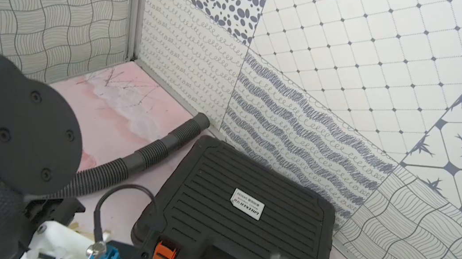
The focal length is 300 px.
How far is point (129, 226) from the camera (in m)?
0.583
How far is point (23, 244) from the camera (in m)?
0.195
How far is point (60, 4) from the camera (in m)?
0.725
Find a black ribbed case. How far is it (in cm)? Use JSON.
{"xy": [217, 238], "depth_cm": 55.0}
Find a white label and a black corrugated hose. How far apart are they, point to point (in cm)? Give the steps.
White label: at (244, 203), depth ≈ 62.6 cm
Black corrugated hose: at (102, 177), depth ≈ 59.5 cm
Difference in the image plane ≈ 28.7 cm
Depth difference = 62.6 - 59.5 = 3.1 cm
Total distance = sqrt(difference in the image plane^2 + depth difference^2) = sqrt(28.7^2 + 3.1^2) = 28.9 cm
